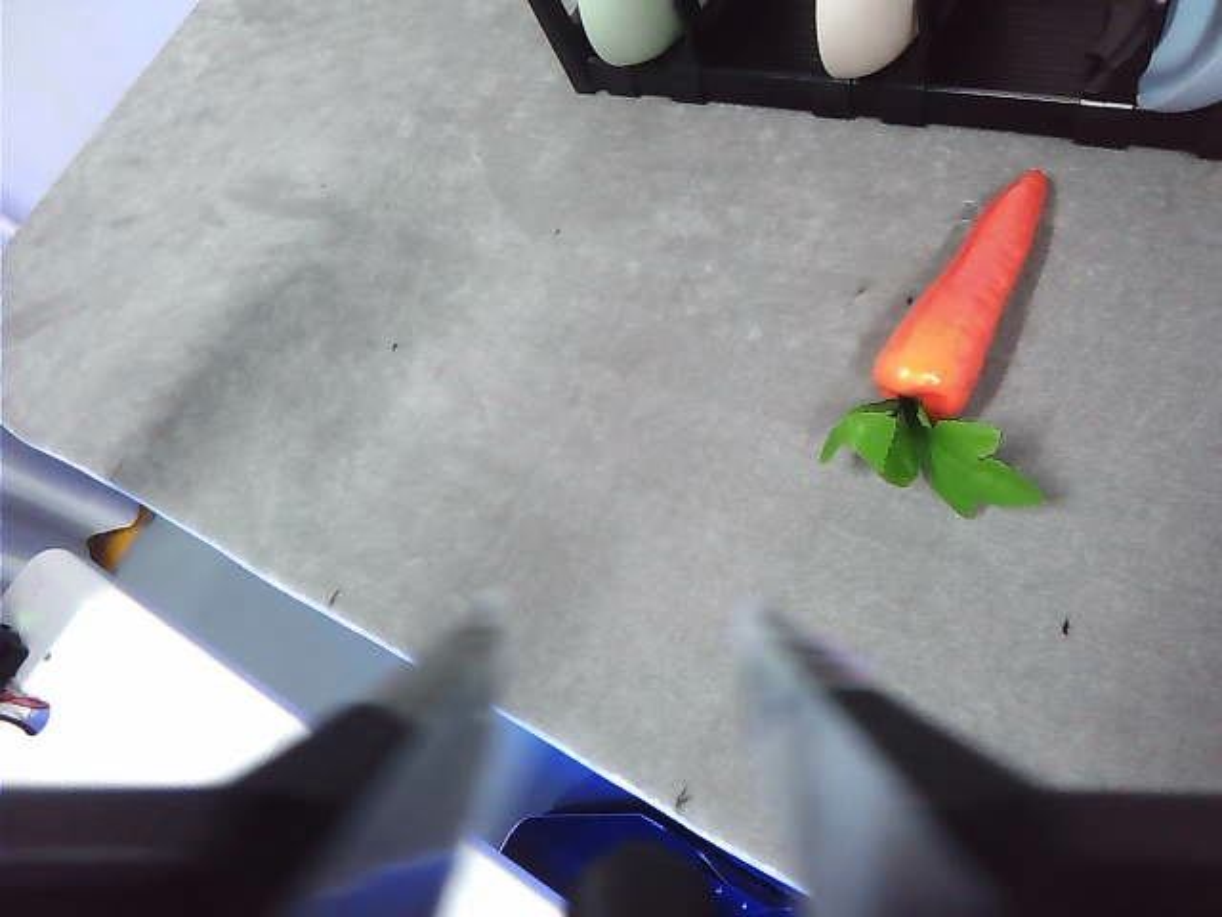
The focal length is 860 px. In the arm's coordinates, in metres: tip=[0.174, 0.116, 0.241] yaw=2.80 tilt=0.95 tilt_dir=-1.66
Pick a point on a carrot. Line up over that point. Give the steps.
Carrot: at (930, 362)
Spot straight below the gripper: (826, 829)
Gap right in the picture ≈ 0.067 m
Gap up in the picture ≈ 0.169 m
Picture right, in the arm's axes = (cos(yaw), sin(yaw)) = (cos(2.80), sin(2.80)) = (-0.942, 0.335)
Picture up, in the arm's axes = (-sin(yaw), cos(yaw)) = (-0.335, -0.942)
Move = gap right · picture right + gap up · picture up = 0.067 · (-0.942, 0.335) + 0.169 · (-0.335, -0.942) = (-0.120, -0.137) m
New position = tip + move = (0.174, 0.116) + (-0.120, -0.137) = (0.054, -0.021) m
Length of the move = √((-0.120)² + (-0.137)²) = 0.182 m
Lined up to begin with (within 0.02 m)? 0.182 ≥ 0.02, so no
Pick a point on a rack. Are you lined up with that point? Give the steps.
Rack: at (1051, 67)
Spot straight below the gripper: (826, 829)
Gap right in the picture ≈ 0.152 m
Gap up in the picture ≈ 0.340 m
Picture right, in the arm's axes = (cos(yaw), sin(yaw)) = (cos(2.80), sin(2.80)) = (-0.942, 0.335)
Picture up, in the arm's axes = (-sin(yaw), cos(yaw)) = (-0.335, -0.942)
Move = gap right · picture right + gap up · picture up = 0.152 · (-0.942, 0.335) + 0.340 · (-0.335, -0.942) = (-0.257, -0.269) m
New position = tip + move = (0.174, 0.116) + (-0.257, -0.269) = (-0.083, -0.153) m
Length of the move = √((-0.257)² + (-0.269)²) = 0.372 m
Lined up (within 0.02 m)? 0.372 ≥ 0.02, so no
